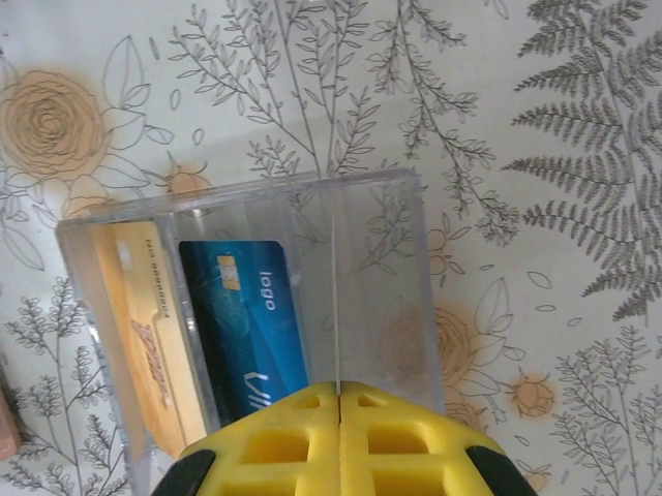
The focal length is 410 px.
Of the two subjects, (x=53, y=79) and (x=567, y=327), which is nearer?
(x=53, y=79)

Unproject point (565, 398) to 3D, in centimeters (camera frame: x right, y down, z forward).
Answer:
(10.6, 6.9, 18.4)

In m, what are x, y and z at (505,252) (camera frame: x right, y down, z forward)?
(0.072, 0.002, 0.169)

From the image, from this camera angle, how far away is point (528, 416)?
0.184 m

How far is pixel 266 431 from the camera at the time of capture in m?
0.070

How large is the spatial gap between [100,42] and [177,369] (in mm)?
120

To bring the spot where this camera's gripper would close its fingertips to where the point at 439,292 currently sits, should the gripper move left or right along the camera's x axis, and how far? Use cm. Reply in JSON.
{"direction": "right", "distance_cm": 4.3}

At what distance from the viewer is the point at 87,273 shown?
0.156 meters

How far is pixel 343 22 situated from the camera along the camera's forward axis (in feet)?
0.489

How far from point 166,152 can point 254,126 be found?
35mm

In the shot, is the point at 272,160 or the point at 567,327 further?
the point at 567,327

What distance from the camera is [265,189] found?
15.5 cm

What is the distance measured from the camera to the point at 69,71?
0.147m

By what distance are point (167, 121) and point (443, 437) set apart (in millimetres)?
142

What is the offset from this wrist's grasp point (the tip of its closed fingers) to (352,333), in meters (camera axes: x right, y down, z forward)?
(0.006, -0.001, 0.072)

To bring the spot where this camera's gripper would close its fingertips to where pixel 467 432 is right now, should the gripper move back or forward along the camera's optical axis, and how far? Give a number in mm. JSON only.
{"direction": "back", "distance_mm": 27}

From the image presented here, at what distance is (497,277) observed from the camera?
0.171 m

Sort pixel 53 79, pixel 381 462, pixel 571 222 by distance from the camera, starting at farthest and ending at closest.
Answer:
pixel 571 222
pixel 53 79
pixel 381 462

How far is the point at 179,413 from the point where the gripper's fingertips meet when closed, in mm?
70

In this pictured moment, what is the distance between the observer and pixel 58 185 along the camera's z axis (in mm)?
154

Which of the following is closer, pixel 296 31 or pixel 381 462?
pixel 381 462

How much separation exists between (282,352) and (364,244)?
60mm

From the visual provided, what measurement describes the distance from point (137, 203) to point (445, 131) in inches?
4.87

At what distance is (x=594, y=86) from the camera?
0.521 ft

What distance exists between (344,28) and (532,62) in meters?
0.074

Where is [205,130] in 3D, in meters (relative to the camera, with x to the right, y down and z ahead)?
(-0.049, -0.045, 0.153)

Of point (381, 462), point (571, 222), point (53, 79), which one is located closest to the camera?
point (381, 462)
